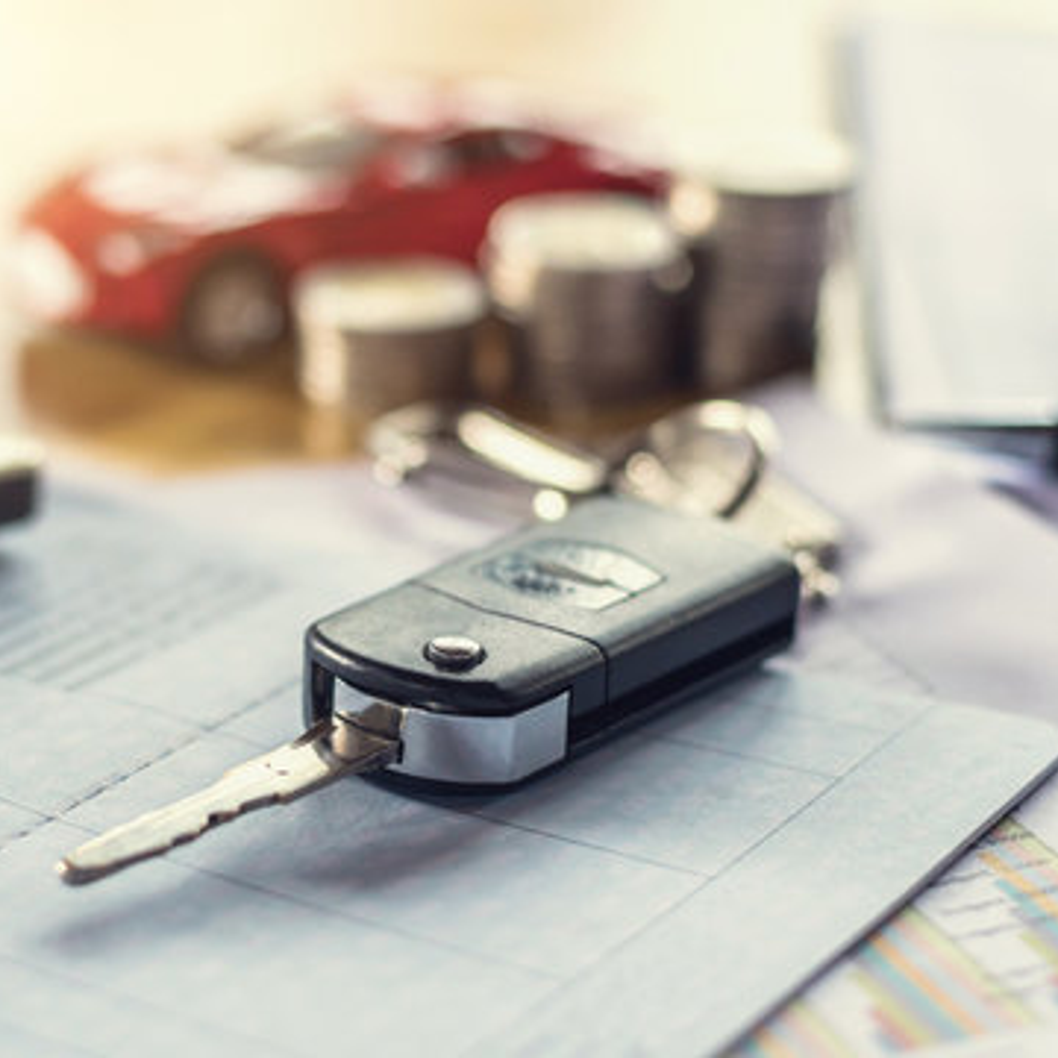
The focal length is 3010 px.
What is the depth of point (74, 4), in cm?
66.7
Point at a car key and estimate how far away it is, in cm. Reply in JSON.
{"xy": [501, 662], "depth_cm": 32.2}
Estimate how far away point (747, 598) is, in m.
0.35
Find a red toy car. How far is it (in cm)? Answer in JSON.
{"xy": [292, 213], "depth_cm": 50.3}
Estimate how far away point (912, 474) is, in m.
0.42
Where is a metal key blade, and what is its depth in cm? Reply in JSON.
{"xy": [245, 792], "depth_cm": 31.5}
